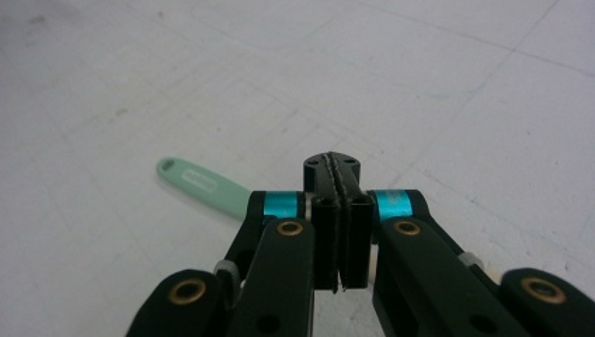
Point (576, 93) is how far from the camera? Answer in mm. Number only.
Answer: 176
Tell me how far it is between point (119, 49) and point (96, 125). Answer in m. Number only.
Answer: 0.100
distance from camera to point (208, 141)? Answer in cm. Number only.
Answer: 19.2
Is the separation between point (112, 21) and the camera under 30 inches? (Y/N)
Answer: Y
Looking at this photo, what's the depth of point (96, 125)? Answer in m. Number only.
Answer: 0.216
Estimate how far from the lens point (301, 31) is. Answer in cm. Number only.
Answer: 25.4
